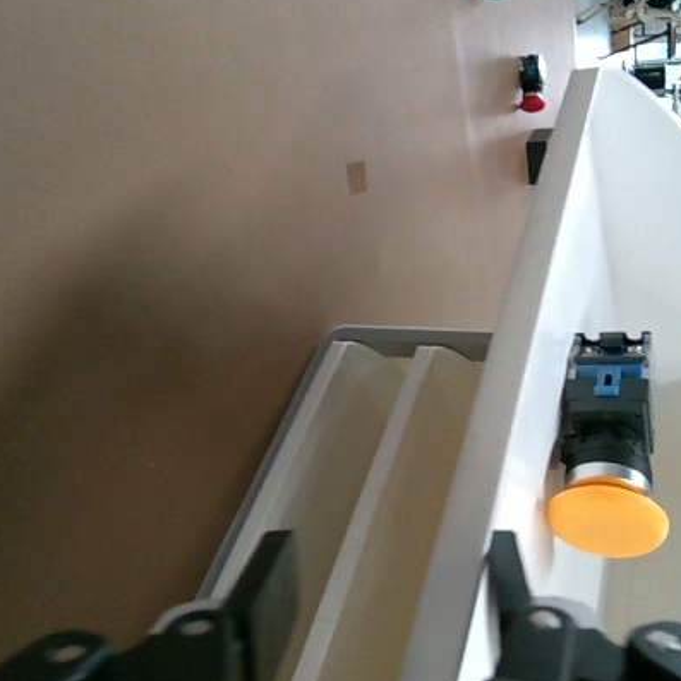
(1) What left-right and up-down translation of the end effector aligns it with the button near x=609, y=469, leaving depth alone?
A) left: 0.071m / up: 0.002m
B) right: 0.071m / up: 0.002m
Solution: B
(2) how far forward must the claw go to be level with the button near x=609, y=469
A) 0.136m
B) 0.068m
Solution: B
